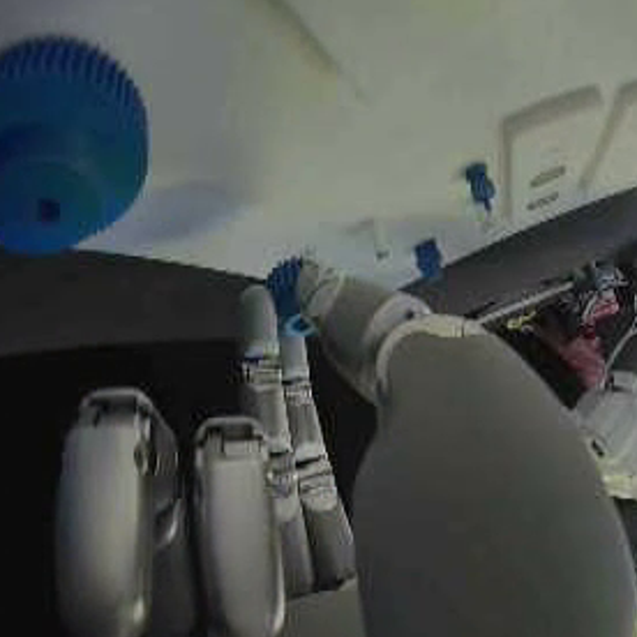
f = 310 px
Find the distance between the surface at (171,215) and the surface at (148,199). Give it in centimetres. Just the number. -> 1.5
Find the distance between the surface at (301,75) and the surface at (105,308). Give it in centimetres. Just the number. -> 16.1
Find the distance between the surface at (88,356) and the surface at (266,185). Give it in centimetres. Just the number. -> 18.9
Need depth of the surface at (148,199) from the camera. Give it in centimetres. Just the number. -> 11.6
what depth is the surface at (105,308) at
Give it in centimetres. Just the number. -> 17.6
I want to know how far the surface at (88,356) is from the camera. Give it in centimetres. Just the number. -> 21.5
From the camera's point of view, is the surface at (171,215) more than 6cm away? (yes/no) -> yes
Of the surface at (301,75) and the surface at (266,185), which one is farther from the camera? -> surface at (266,185)
